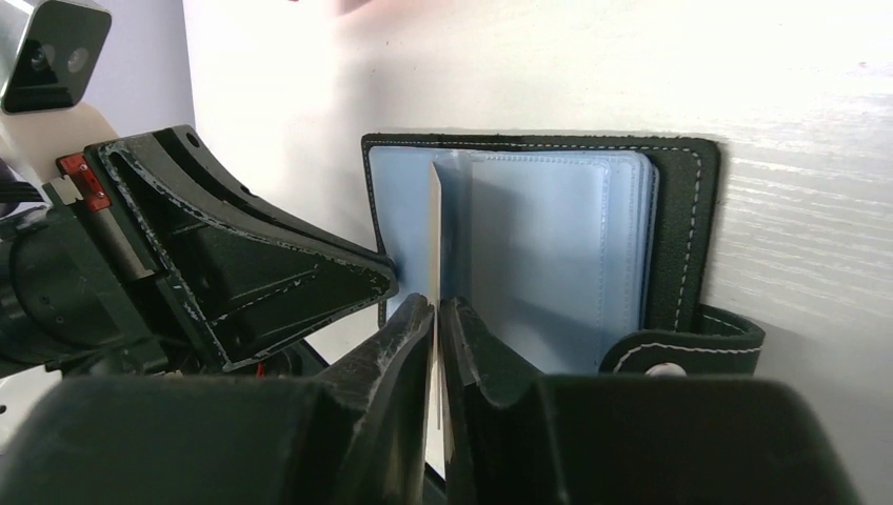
Do you know how far the fingertips are from the card holder located at 698,337?
=> Roughly 0.08 meters.
